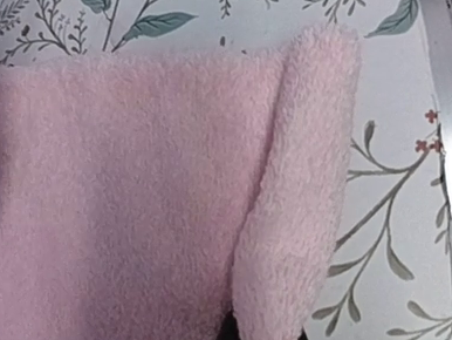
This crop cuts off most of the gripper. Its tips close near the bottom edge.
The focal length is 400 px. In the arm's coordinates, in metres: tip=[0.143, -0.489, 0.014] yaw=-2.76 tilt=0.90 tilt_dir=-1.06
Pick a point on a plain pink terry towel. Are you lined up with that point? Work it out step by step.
Plain pink terry towel: pixel (151, 195)
Where the gripper would land if it went straight down: (262, 326)
Error right in the picture ≈ -0.033 m
Error up in the picture ≈ 0.037 m
Picture right, in the arm's axes = (cos(yaw), sin(yaw)) = (cos(-2.76), sin(-2.76)) = (-0.928, -0.372)
Picture up, in the arm's axes = (-sin(yaw), cos(yaw)) = (0.372, -0.928)
Move = error right · picture right + error up · picture up = -0.033 · (-0.928, -0.372) + 0.037 · (0.372, -0.928) = (0.044, -0.022) m
Goal = tip + move = (0.143, -0.489) + (0.044, -0.022) = (0.187, -0.511) m
Length of the move = √(0.044² + (-0.022)²) = 0.049 m
Lined up (within 0.02 m)? 0.049 ≥ 0.02, so no
